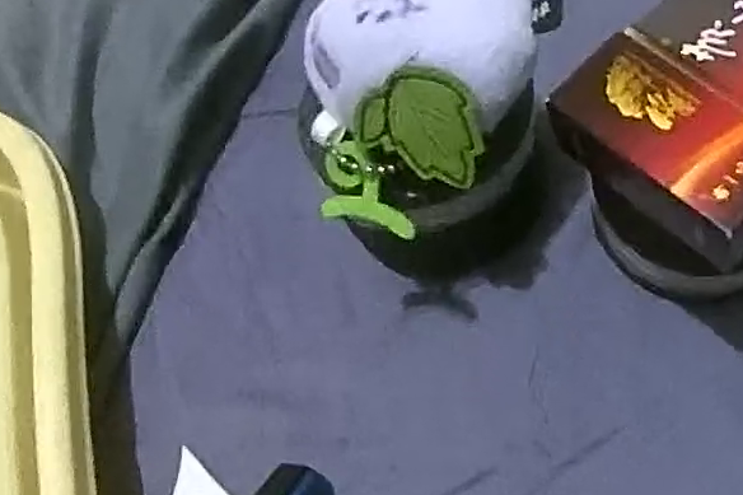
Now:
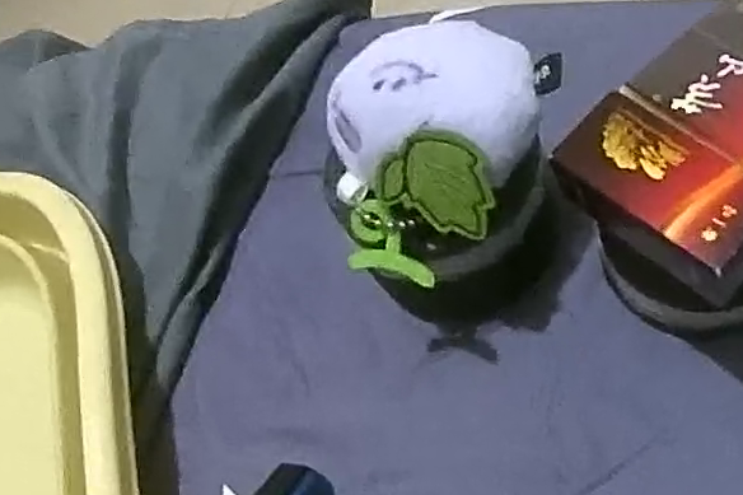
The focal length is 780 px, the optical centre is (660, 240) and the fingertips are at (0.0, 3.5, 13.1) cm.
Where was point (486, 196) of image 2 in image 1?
[474, 141]
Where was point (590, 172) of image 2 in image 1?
[592, 119]
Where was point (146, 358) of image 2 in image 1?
[105, 306]
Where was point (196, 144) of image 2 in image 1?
[164, 81]
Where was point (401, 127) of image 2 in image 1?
[385, 63]
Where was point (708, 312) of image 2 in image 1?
[710, 276]
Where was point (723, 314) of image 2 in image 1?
[726, 279]
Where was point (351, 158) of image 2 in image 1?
[329, 96]
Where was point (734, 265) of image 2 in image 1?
out of view
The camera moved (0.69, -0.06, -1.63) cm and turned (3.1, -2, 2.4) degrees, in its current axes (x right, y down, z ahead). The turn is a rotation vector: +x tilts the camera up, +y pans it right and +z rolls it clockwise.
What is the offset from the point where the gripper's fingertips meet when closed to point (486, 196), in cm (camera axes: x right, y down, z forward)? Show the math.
In image 1: (474, 141)
Lens distortion: small
Without the rotation = (474, 141) rotated by (-3.1, 2, -2.4) degrees = (500, 191)
Parallax in x = 500 - 486 = 14 px
Pixels from centre = 500 - 660 = -160 px
Depth = (focal length * move right - pixels from centre * move ahead) / parallax = (780 * 0.69 - (-160) * (-1.63)) / 14 = (538.2 - 260.8) / 14 = 277.4 / 14 = 19.8 cm
Right of the camera = (x - centre x) * depth / focal length = (486 - 660) * 19.8 / 780 = -4.4 cm
Down from the camera = (y - centre y) * depth / focal length = (196 - 240) * 19.8 / 780 = -1.1 cm
From the fingertips = (right, down, depth) - fingertips = (-4.4, -1.1, 19.8) - (0.0, 3.5, 13.1) = (-4.4, -4.6, 6.7) cm
If I closed now, would that point be between the fingertips? no
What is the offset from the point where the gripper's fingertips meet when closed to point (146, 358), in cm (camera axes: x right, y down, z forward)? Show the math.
In image 1: (105, 306)
Lens distortion: too large to triangulate
Depth by eye ~ 23.7 cm
Right of the camera ~ -18.7 cm
Down from the camera ~ 4.3 cm
From the fingertips = (right, down, depth) - fingertips = (-18.7, 4.3, 23.7) - (0.0, 3.5, 13.1) = (-18.7, 0.8, 10.6) cm
If I closed now, would that point be between the fingertips? no
